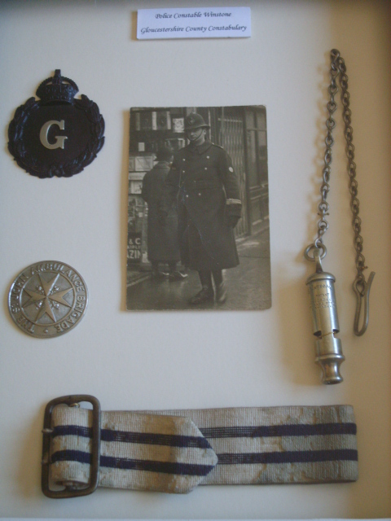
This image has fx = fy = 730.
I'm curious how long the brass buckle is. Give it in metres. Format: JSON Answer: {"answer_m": 0.070}
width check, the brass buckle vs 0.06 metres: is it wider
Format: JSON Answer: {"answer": false}
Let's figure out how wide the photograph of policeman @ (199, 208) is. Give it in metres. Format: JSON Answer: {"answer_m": 0.100}
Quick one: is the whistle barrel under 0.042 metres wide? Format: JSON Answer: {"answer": true}
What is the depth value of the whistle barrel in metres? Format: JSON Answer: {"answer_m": 0.500}
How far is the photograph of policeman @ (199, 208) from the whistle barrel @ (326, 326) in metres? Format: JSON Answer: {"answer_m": 0.124}
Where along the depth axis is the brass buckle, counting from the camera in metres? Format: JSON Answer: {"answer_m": 0.497}
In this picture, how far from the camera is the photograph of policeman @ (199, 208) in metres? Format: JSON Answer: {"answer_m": 0.534}
